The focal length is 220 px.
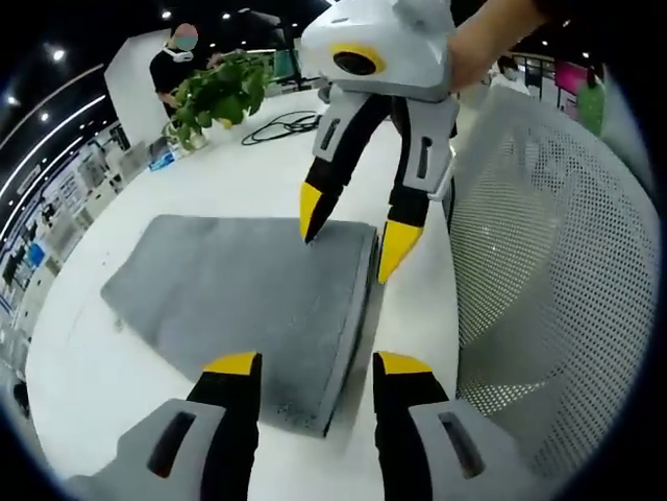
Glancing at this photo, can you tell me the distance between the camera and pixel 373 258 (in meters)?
0.19

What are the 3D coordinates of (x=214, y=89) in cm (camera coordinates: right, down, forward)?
(-31.7, -46.0, 42.9)

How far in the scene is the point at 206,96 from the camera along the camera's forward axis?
0.44 metres

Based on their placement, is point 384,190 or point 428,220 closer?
point 428,220

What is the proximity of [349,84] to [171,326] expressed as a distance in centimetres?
25.0

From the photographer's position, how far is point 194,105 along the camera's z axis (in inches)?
17.31

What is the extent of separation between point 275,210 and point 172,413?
259 millimetres

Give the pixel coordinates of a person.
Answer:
(172, 65)

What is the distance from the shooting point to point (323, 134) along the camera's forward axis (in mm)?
151

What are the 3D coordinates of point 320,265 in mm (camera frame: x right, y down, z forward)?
(-6, 10, 183)

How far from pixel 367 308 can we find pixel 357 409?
79mm

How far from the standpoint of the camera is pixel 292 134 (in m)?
0.51

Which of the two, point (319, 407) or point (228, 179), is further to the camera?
point (228, 179)

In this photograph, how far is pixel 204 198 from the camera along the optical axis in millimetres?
347

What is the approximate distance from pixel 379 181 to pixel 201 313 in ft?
0.89

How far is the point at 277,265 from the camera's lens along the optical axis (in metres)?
0.19

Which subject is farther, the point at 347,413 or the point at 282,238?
the point at 282,238

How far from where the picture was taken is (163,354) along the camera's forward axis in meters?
0.15

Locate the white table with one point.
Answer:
[115,386]
